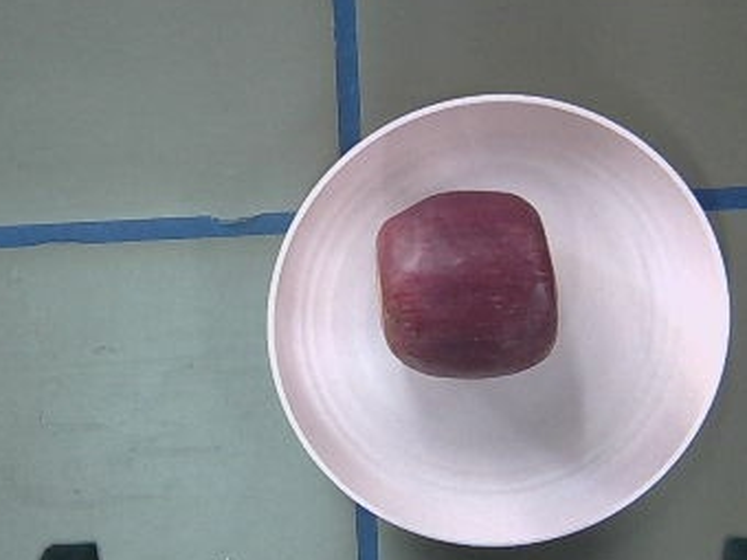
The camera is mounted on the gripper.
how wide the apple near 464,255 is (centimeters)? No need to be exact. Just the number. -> 6
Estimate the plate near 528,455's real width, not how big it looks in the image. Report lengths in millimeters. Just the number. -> 196
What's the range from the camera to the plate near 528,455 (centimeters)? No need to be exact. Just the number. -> 47
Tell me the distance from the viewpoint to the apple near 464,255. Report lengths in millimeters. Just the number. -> 382
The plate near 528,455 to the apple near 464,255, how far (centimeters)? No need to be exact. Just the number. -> 13
